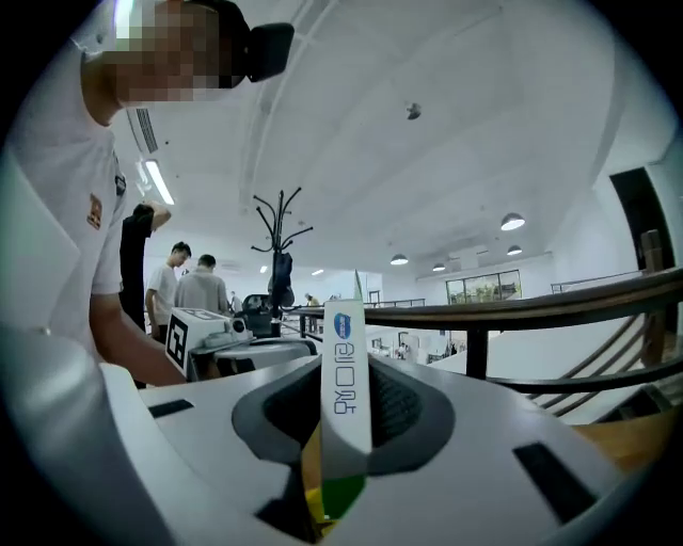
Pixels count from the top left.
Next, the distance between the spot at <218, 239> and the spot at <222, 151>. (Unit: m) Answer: 4.415 m
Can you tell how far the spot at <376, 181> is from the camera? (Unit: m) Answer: 3.925 m
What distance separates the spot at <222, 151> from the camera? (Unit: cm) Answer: 244.5 cm
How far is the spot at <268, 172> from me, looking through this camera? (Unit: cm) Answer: 338.7 cm
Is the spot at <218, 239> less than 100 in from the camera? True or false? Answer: false
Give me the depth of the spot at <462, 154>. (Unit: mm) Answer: 2682 mm
